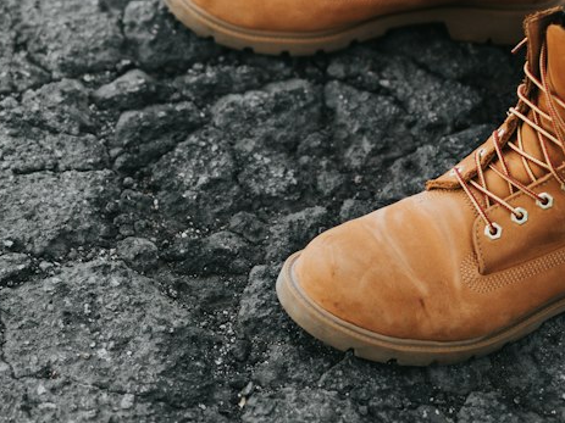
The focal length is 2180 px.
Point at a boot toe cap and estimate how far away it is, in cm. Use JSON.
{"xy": [374, 277], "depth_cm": 153.7}
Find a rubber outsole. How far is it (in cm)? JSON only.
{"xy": [487, 343], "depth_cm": 155.4}
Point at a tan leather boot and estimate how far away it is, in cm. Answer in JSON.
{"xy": [505, 229], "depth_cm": 153.1}
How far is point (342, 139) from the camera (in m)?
1.71
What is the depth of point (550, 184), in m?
1.51
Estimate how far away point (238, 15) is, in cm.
173.5
